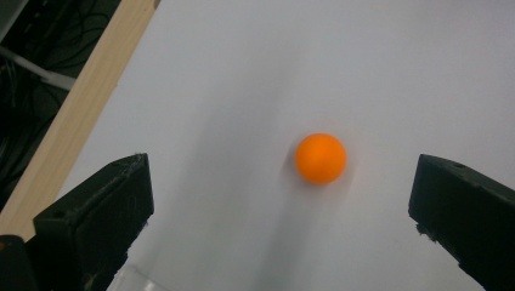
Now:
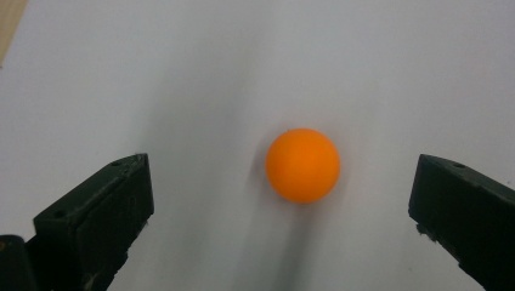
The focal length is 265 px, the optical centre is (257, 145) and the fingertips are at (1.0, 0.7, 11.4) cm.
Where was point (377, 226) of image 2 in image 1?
[380, 218]
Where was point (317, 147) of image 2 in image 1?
[330, 146]
